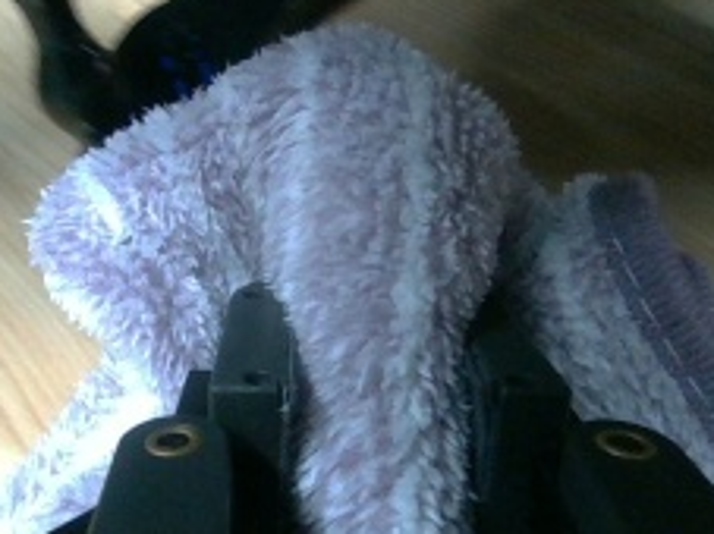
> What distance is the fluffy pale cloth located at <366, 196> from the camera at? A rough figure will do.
The range from the camera to the fluffy pale cloth located at <366, 196> is 4 in.
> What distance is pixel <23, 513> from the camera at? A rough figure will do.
The range from the camera to pixel <23, 513> is 4 in.
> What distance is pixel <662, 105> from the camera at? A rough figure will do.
The range from the camera to pixel <662, 105> is 7 in.
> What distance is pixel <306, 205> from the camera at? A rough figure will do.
The range from the camera to pixel <306, 205> is 4 in.
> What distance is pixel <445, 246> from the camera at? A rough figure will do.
The range from the camera to pixel <445, 246> is 4 in.
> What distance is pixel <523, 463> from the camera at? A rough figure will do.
The range from the camera to pixel <523, 463> is 3 in.
